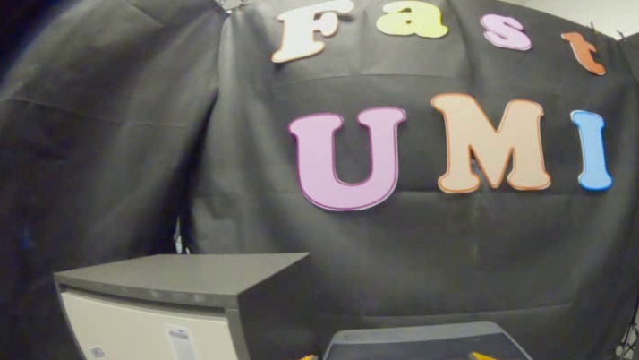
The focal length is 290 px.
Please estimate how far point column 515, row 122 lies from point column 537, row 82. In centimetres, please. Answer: 21.4 centimetres.
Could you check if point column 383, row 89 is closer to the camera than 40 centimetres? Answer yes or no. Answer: No.
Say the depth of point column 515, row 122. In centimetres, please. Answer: 65.3 centimetres.
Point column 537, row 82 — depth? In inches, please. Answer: 26.6 inches.
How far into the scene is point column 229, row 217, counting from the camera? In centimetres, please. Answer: 72.7 centimetres.
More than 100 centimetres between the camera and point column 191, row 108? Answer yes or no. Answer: No.
